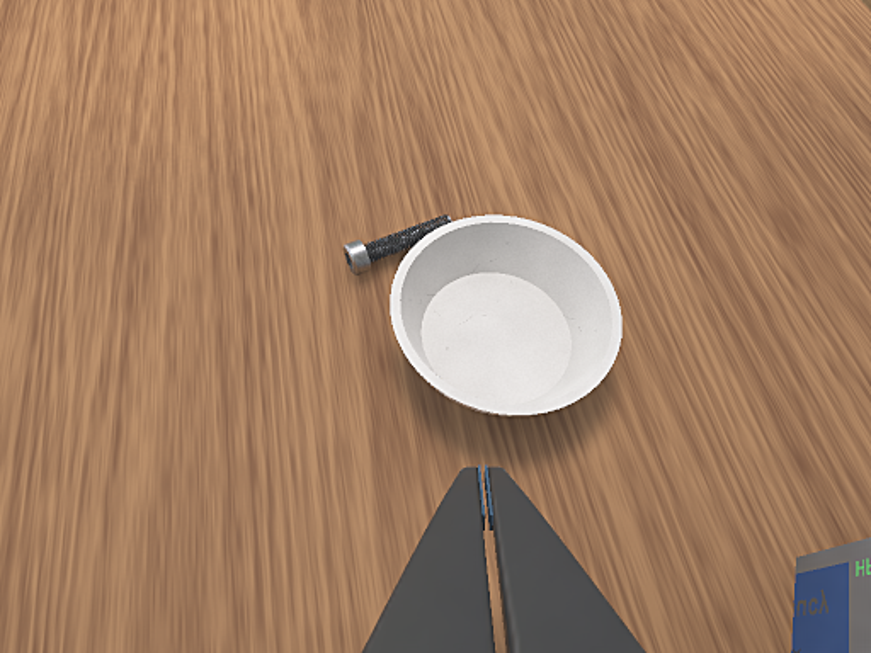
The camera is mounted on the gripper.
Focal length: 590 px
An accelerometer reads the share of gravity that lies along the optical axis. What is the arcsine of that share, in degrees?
60 degrees

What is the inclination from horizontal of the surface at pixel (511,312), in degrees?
0 degrees

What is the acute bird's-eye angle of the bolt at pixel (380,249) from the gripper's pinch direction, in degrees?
28 degrees

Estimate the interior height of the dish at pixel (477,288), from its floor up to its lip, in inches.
0.8 in

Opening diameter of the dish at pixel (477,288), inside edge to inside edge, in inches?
2.8 in

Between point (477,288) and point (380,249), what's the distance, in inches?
1.5 in

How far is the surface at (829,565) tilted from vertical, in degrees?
0 degrees

